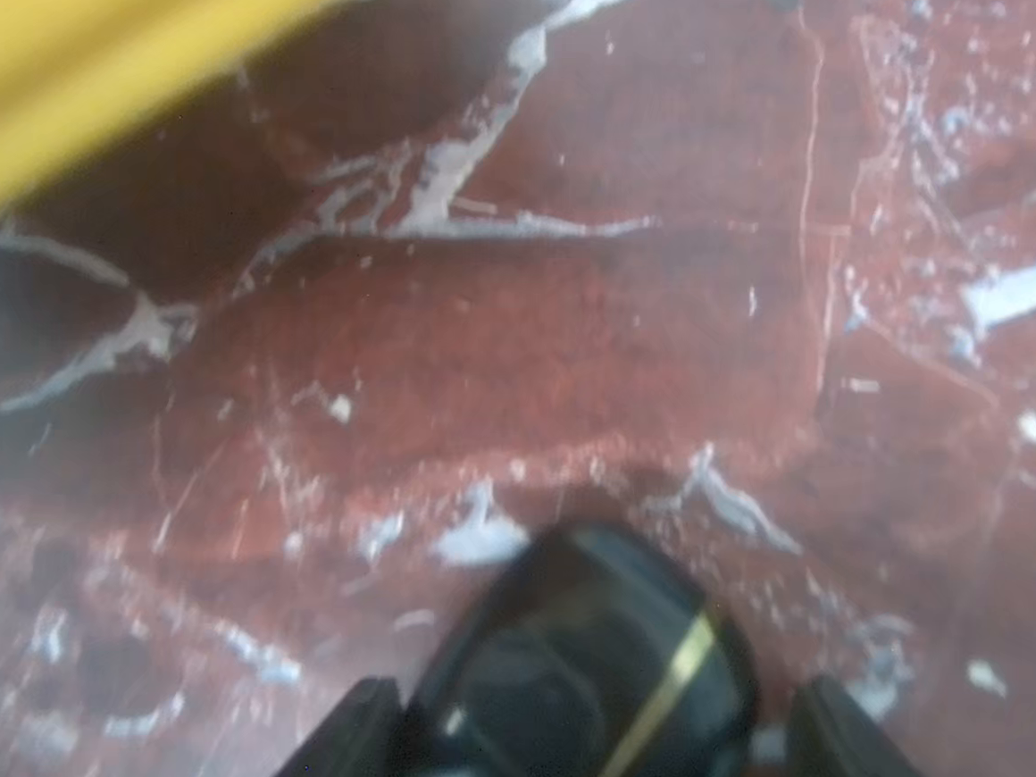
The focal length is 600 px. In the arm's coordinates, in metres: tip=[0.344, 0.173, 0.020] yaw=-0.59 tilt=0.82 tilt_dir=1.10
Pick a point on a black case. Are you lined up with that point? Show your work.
Black case: at (564, 726)
Spot straight below the gripper: (592, 708)
Offset right in the picture ≈ -0.002 m
Offset up in the picture ≈ -0.001 m
Picture right, in the arm's axes = (cos(yaw), sin(yaw)) = (cos(-0.59), sin(-0.59)) = (0.831, -0.556)
Picture up, in the arm's axes = (-sin(yaw), cos(yaw)) = (0.556, 0.831)
Move = offset right × picture right + offset up × picture up = -0.002 × (0.831, -0.556) + (-0.001) × (0.556, 0.831) = (-0.002, 0.000) m
New position = tip + move = (0.344, 0.173) + (-0.002, 0.000) = (0.342, 0.173) m
Length of the move = √((-0.002)² + 0.000²) = 0.002 m
Lined up (within 0.02 m)? 0.002 < 0.02, so yes
